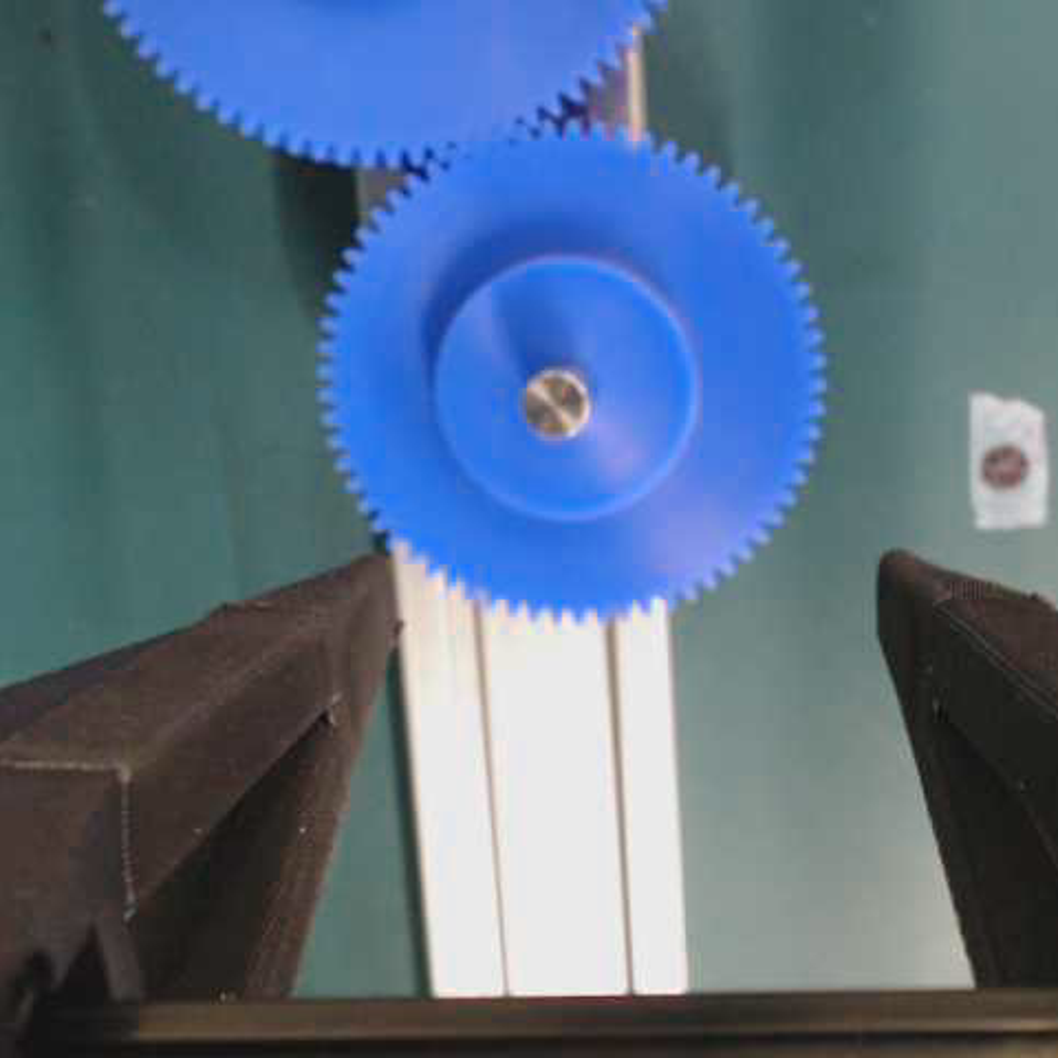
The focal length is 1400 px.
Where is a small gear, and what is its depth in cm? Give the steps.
Location: (574, 373)
Opposite edges: (322, 373), (823, 373)
Apparent size = 823 - 322 = 501 px
Real size: about 9.8 cm
Distance = focal length * real size / apparent size = 1400 * 9.8 / 501 = 27.4 cm
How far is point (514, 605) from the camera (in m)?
0.29
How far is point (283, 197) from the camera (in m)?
0.33
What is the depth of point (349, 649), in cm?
14.8
